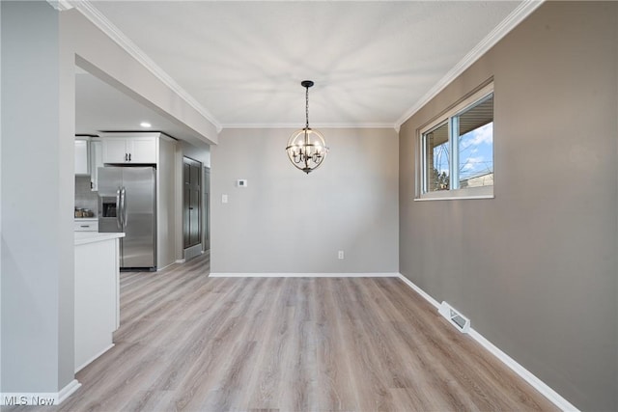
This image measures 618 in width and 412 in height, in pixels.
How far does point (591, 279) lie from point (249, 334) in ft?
7.64

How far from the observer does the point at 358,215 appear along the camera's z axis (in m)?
4.66

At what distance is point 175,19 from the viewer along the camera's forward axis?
201 cm

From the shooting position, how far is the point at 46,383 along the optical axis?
1.66m

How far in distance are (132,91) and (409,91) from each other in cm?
274

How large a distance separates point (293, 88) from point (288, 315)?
2.39 meters

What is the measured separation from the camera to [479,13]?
1.97m

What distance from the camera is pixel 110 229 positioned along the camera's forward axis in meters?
4.91

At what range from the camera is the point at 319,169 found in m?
4.67

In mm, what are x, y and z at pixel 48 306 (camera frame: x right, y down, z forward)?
(-1464, 565, 1660)

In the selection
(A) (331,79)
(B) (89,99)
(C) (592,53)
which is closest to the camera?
(C) (592,53)

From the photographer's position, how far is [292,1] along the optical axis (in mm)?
1836

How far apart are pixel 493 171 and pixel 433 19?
1.18 m

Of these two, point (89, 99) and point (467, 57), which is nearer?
point (467, 57)

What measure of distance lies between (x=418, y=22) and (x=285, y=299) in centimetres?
299

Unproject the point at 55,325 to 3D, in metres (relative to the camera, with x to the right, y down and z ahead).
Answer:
(-1.43, 0.67, 1.66)

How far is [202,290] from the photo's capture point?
3.89 metres

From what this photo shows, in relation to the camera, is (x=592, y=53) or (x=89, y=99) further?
(x=89, y=99)

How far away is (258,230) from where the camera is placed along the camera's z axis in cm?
469

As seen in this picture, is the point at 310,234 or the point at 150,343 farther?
the point at 310,234

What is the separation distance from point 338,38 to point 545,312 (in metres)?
2.28

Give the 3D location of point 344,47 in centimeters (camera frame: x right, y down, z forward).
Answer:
(28, -127, 236)

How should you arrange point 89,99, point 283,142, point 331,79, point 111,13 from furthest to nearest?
point 283,142
point 89,99
point 331,79
point 111,13
